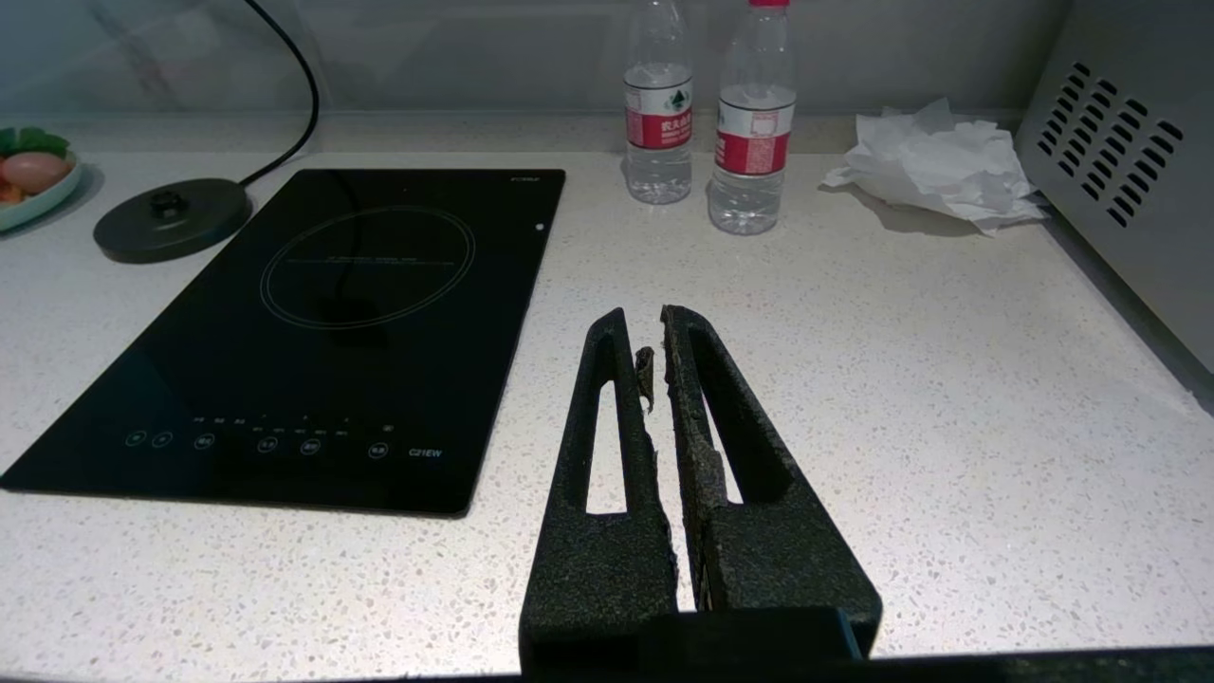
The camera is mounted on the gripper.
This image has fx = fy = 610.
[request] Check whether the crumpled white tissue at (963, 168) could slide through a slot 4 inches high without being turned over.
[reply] Yes
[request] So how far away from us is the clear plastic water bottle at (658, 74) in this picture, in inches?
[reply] 20.9 inches
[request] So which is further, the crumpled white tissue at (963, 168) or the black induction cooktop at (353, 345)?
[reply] The crumpled white tissue
